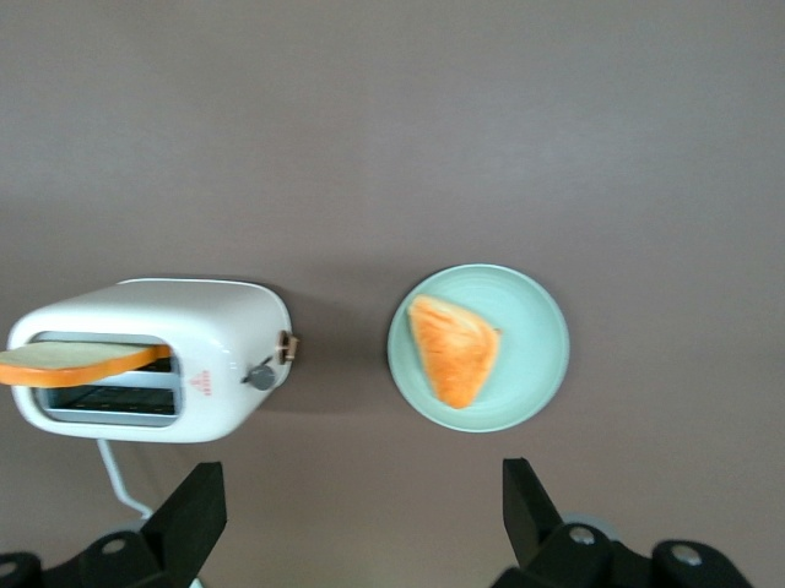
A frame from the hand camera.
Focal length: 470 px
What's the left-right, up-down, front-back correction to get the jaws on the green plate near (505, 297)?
129 millimetres to the right / 3 millimetres up / 379 millimetres forward
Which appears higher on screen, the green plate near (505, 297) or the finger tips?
the green plate near (505, 297)
